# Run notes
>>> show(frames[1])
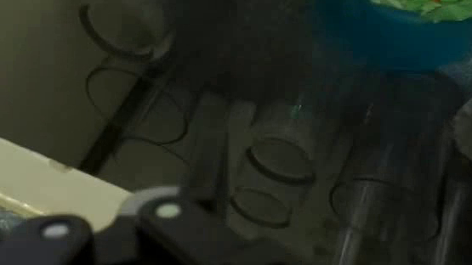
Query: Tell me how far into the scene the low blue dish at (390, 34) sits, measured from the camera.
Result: roughly 0.451 metres
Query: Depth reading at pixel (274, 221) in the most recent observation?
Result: roughly 0.458 metres
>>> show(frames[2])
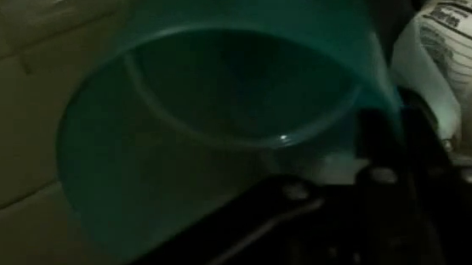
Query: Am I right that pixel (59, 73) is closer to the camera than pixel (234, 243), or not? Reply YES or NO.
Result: NO
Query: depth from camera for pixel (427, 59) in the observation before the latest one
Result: roughly 0.457 metres
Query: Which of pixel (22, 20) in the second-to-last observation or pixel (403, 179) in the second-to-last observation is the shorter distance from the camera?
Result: pixel (22, 20) in the second-to-last observation
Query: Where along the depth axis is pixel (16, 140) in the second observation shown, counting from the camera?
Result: roughly 0.367 metres
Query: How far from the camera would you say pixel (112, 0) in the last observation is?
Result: roughly 0.352 metres
